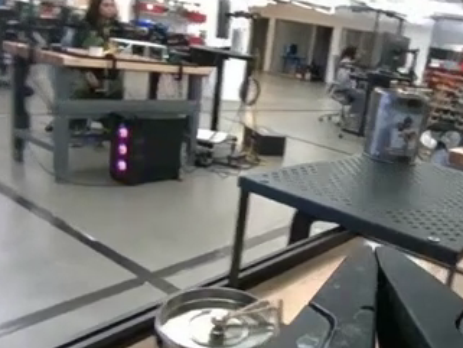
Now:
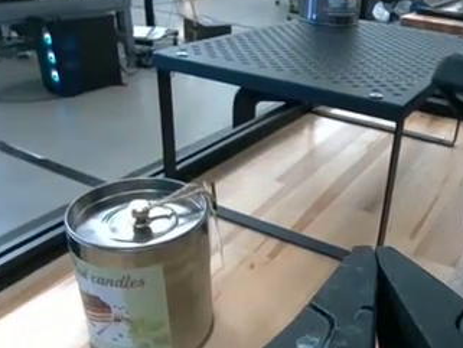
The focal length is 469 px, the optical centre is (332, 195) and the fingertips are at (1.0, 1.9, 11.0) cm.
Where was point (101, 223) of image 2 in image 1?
[185, 325]
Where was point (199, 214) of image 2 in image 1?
[267, 328]
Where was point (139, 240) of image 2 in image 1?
[213, 345]
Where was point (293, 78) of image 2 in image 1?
[360, 214]
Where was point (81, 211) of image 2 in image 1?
[168, 311]
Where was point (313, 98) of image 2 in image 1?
[376, 234]
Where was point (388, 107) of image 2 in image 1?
[445, 251]
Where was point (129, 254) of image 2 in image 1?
out of view
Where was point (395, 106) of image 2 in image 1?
[451, 251]
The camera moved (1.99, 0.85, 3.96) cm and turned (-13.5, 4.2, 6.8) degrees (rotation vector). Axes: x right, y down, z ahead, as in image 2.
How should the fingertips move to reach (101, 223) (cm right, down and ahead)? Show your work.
In image 1: (185, 325)
Lens distortion: small
Corrected for the turn = (185, 325) rotated by (13.5, -4.2, -6.8) degrees = (163, 231)
Parallax in x = 163 - 101 = 62 px
Pixels from centre = 163 - 332 = -169 px
Depth = (focal length * move right - pixels from centre * move ahead) / parallax = (469 * 1.99 - (-169) * 3.96) / 62 = (933.31 - (-669.24)) / 62 = 1602.55 / 62 = 25.8 cm
Right of the camera = (x - centre x) * depth / focal length = (101 - 332) * 25.8 / 469 = -12.7 cm
Down from the camera = (y - centre y) * depth / focal length = (223 - 195) * 25.8 / 469 = 1.5 cm
From the fingertips = (right, down, depth) - fingertips = (-12.7, 1.5, 25.8) - (1.0, 1.9, 11.0) = (-13.7, -0.4, 14.8) cm
If I closed now, would that point be between the fingertips? no
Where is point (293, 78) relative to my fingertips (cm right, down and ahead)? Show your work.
In image 1: (360, 214)
Lens distortion: small
Corrected for the turn = (360, 214) rotated by (13.5, -4.2, -6.8) degrees = (321, 101)
Parallax in x = 321 - 293 = 28 px
Pixels from centre = 321 - 332 = -11 px
Depth = (focal length * move right - pixels from centre * move ahead) / parallax = (469 * 1.99 - (-11) * 3.96) / 28 = (933.31 - (-43.56)) / 28 = 976.87 / 28 = 34.9 cm
Right of the camera = (x - centre x) * depth / focal length = (293 - 332) * 34.9 / 469 = -2.9 cm
Down from the camera = (y - centre y) * depth / focal length = (78 - 195) * 34.9 / 469 = -8.7 cm
From the fingertips = (right, down, depth) - fingertips = (-2.9, -8.7, 34.9) - (1.0, 1.9, 11.0) = (-3.9, -10.6, 23.9) cm
If I closed now, would that point be between the fingertips? no
